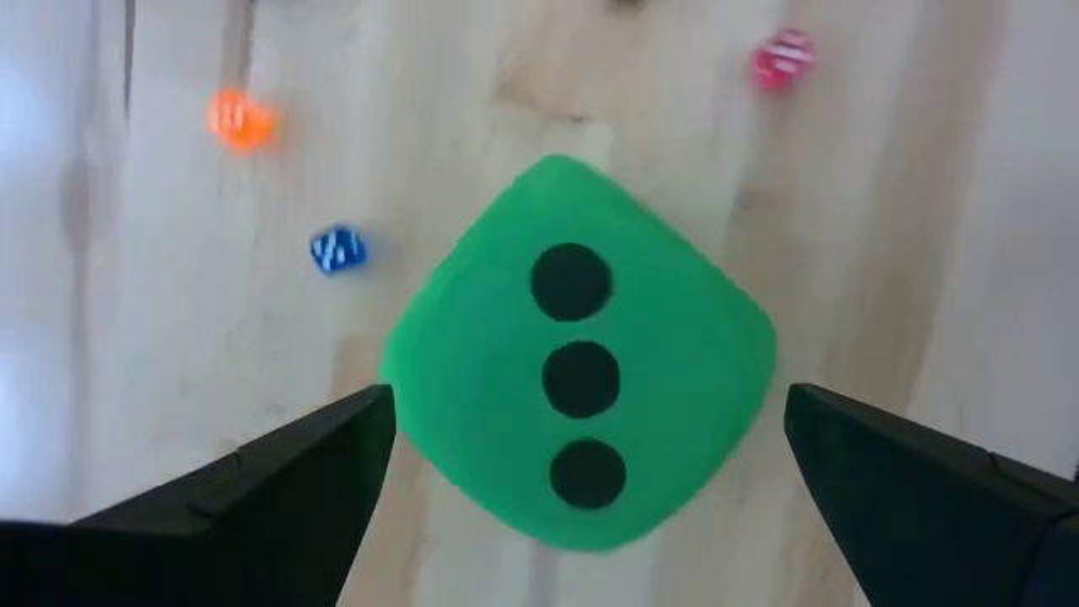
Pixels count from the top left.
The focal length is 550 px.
Operator: Edge to edge, how wide is the green die located at column 582, row 380?
Robot: 0.074 metres
Operator: So how far away from us is the green die located at column 582, row 380 in this picture?
Robot: 0.116 metres
